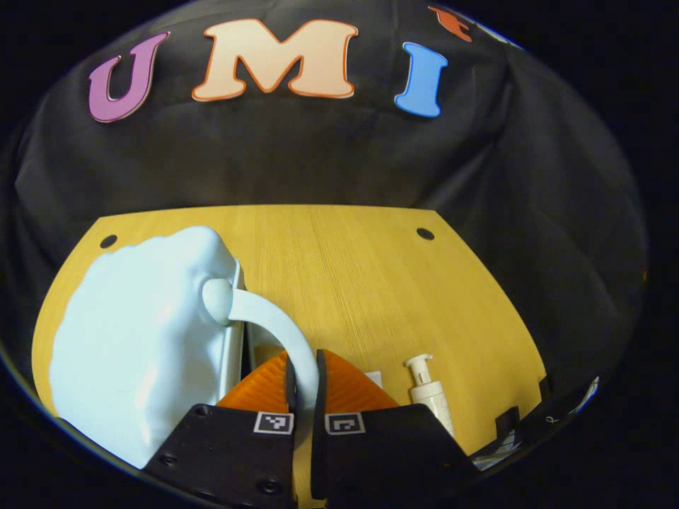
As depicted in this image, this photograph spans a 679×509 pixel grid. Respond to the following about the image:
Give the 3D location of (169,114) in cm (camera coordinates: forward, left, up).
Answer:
(30.3, 36.5, 36.9)

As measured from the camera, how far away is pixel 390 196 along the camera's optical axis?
682mm

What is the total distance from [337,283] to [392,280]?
10.7cm

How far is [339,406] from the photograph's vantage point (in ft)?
0.250

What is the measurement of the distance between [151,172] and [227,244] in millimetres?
345

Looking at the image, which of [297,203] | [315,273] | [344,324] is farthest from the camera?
[297,203]

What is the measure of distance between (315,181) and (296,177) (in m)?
0.051

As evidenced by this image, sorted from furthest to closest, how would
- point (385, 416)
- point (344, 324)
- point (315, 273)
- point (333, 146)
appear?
point (333, 146) > point (315, 273) > point (344, 324) > point (385, 416)

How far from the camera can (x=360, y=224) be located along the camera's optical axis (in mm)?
550

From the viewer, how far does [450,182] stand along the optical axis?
2.195 feet

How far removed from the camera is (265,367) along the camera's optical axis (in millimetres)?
105

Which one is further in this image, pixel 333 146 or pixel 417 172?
pixel 417 172

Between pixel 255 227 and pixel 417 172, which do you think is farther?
pixel 417 172

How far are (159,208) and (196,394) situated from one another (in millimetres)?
650

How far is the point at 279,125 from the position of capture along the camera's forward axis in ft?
1.394

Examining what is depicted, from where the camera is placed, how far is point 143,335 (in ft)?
0.261

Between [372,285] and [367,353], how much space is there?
0.467 ft

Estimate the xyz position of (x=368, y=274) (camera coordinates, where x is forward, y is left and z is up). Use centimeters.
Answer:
(41.7, -5.5, -4.2)

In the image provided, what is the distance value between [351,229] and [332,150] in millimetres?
234

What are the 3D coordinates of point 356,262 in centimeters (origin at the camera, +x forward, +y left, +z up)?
(43.8, -3.3, -1.8)

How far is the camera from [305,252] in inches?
17.30

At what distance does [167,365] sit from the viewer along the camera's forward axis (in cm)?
7.8

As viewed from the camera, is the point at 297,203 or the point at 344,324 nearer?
the point at 344,324
